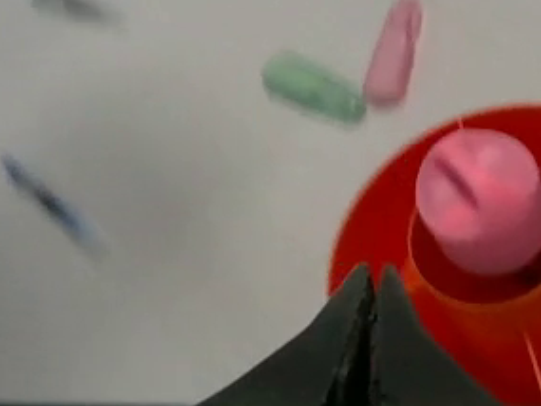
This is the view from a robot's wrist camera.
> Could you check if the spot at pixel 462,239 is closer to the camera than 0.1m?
nope
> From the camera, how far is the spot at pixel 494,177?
0.231m
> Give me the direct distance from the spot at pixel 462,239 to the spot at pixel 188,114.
0.335m
